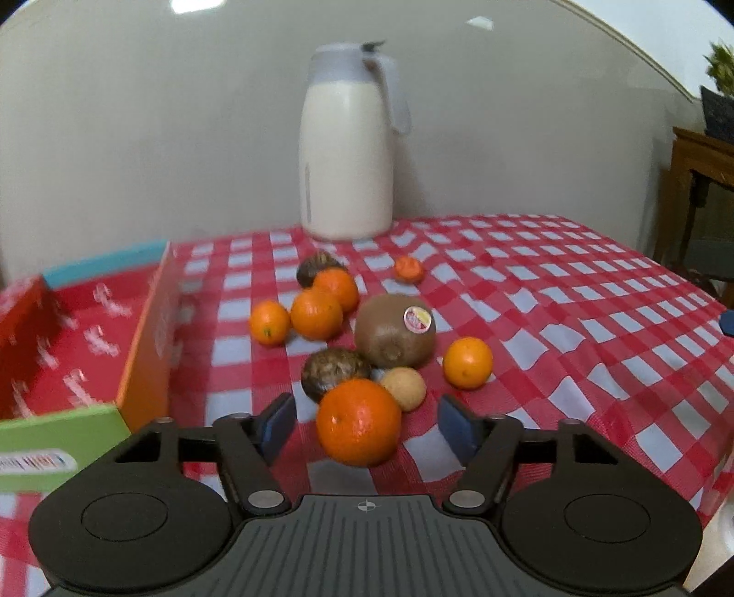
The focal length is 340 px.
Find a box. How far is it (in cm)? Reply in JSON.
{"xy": [85, 330], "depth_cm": 24.2}
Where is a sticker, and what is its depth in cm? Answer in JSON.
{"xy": [416, 318], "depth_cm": 20.3}
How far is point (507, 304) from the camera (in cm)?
28.2
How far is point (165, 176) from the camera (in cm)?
41.9
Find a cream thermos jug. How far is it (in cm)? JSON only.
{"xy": [355, 106], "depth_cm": 34.1}
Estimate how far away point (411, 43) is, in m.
0.42
